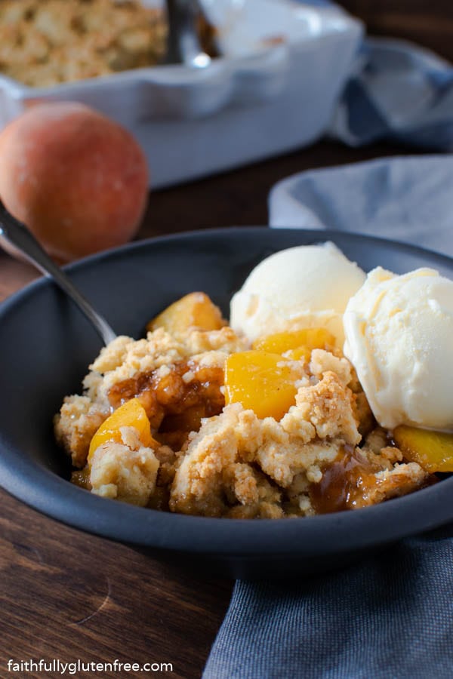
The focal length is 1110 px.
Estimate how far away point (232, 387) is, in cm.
34.2
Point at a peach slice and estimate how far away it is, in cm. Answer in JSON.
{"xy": [297, 342], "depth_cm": 36.9}
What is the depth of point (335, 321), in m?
0.39
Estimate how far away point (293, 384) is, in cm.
34.4
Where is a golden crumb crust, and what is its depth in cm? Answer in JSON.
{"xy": [229, 434], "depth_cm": 32.2}
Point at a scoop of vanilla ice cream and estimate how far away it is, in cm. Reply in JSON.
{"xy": [297, 292], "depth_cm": 39.7}
